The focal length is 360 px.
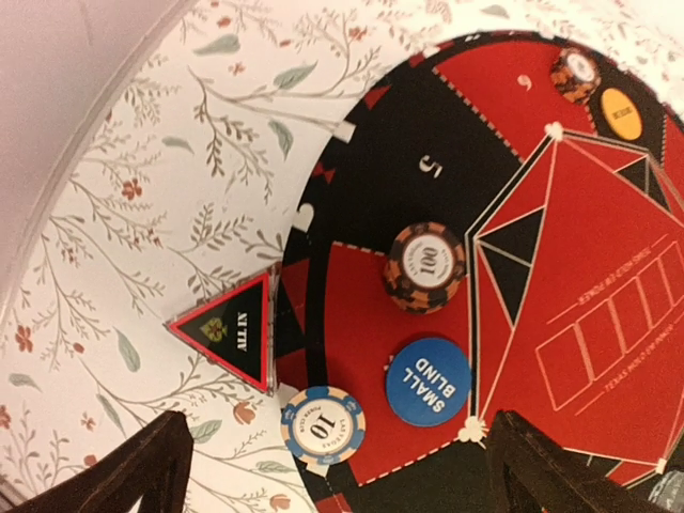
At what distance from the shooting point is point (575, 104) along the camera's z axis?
22.9 cm

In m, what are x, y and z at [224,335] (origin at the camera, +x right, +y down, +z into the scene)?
(-0.056, 0.041, 0.172)

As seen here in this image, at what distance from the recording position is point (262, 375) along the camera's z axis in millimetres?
170

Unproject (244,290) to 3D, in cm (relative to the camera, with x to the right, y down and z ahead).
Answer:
(-4.7, 1.9, 17.7)

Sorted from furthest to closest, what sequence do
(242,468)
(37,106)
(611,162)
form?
(611,162) → (37,106) → (242,468)

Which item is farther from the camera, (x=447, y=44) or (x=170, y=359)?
(x=447, y=44)

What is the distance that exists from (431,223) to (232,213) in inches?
4.19

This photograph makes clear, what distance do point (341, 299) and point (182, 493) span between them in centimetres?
12.4

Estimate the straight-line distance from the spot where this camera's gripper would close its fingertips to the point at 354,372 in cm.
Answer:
8.9

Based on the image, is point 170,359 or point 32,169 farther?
point 32,169

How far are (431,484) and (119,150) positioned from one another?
0.273m

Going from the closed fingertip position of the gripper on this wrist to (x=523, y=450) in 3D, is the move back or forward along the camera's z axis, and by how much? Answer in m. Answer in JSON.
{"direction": "back", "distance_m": 0.021}

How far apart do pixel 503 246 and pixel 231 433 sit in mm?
186

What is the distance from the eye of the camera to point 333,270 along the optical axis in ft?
0.624

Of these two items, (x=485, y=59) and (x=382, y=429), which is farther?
(x=485, y=59)

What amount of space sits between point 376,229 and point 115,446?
0.647 feet

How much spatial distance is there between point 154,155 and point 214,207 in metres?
0.054

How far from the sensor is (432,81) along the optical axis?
21.8cm

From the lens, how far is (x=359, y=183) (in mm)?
200

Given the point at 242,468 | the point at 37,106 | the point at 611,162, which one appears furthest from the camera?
the point at 611,162

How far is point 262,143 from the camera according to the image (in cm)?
20.2

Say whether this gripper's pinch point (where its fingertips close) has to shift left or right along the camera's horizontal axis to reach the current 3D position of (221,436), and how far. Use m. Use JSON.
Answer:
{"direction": "left", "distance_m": 0.063}

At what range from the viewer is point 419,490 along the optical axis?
0.171 m

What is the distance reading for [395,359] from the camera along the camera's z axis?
0.181 meters

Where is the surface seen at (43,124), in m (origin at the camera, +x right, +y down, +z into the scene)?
(-0.223, -0.096, 0.201)

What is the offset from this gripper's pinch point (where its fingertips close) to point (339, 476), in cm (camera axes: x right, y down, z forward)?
(0.0, 6.8, 7.7)

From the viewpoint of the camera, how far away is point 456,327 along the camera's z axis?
0.624 ft
